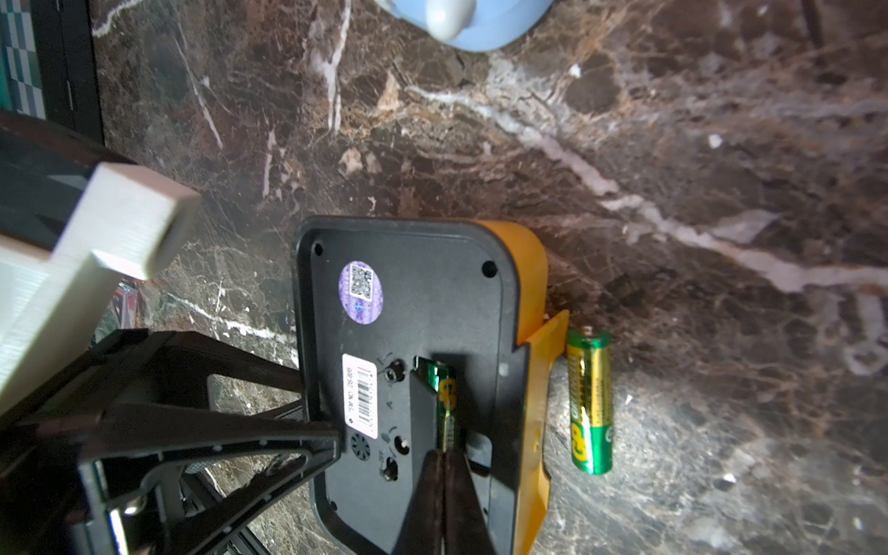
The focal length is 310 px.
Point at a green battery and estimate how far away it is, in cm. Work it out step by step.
Location: (587, 343)
Edges: (587, 326), (593, 473)
Size in pixels = √((593 - 587)² + (473 - 326)²) = 147 px
Real size ≈ 4.9 cm
Distance from the camera = focal length × real size / size in pixels = 310 × 4.9 / 147 = 10.3 cm
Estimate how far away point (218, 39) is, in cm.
19.7
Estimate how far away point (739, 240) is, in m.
0.09
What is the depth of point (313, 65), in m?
0.16
